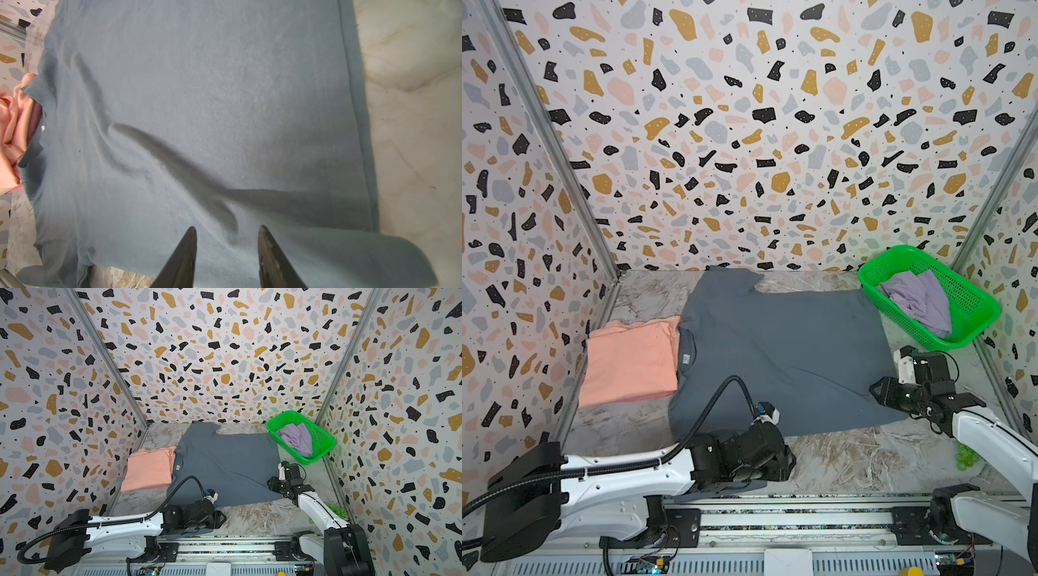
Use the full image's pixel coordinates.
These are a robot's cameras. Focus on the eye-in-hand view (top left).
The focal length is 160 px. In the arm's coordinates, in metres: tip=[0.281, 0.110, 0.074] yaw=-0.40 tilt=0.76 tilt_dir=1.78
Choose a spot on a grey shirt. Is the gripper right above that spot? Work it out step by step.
Grey shirt: at (200, 99)
Going straight down, the gripper lands at: (256, 211)
Error right in the image ≈ -0.059 m
Error up in the image ≈ 0.105 m
Image right, in the arm's axes = (cos(yaw), sin(yaw)) = (cos(-0.40), sin(-0.40)) = (0.921, -0.389)
Image up, in the arm's axes = (-sin(yaw), cos(yaw)) = (0.389, 0.921)
Move = error right × image right + error up × image up = -0.059 × (0.921, -0.389) + 0.105 × (0.389, 0.921) = (-0.013, 0.120) m
New position = tip + move = (0.281, 0.110) + (-0.013, 0.120) = (0.268, 0.230) m
Length of the move = √((-0.013)² + 0.120²) = 0.121 m
Lined up (within 0.02 m)? 0.121 ≥ 0.02, so no
